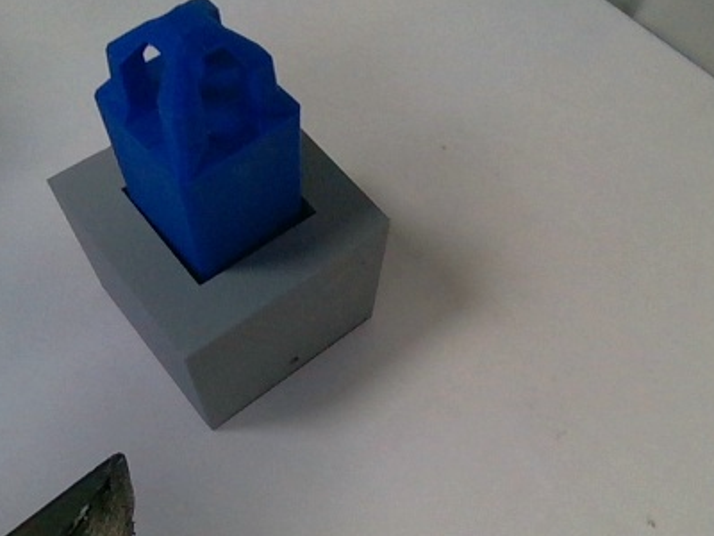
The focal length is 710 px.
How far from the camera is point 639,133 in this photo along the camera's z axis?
1.395ft

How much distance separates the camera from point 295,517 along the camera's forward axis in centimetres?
28.5

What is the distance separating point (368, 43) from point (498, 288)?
0.601 feet

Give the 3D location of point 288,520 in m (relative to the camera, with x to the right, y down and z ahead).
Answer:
(-0.028, 0.103, 0.284)

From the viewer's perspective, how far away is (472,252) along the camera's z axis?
365 millimetres

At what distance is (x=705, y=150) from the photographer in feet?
1.383

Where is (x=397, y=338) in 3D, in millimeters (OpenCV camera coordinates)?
(19, 33, 334)

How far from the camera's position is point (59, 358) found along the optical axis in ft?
1.035

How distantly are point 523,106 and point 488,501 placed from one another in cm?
23.9

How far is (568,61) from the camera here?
1.486ft

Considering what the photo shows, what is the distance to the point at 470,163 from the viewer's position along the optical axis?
39.9 cm

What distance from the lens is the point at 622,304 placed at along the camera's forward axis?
0.356 m

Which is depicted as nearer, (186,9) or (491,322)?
(186,9)

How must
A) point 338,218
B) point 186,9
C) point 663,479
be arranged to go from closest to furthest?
point 186,9, point 338,218, point 663,479

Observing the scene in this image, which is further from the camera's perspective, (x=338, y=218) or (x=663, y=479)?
(x=663, y=479)

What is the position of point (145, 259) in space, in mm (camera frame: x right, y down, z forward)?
(-73, -3, 246)

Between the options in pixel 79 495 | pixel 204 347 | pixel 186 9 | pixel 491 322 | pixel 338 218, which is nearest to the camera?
pixel 79 495

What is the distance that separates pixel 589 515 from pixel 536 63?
0.916ft

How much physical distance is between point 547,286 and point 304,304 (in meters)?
0.149

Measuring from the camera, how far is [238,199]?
225 mm

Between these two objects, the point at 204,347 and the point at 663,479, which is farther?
the point at 663,479

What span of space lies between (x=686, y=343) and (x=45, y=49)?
1.272 feet

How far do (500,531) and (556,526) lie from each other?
2.4cm
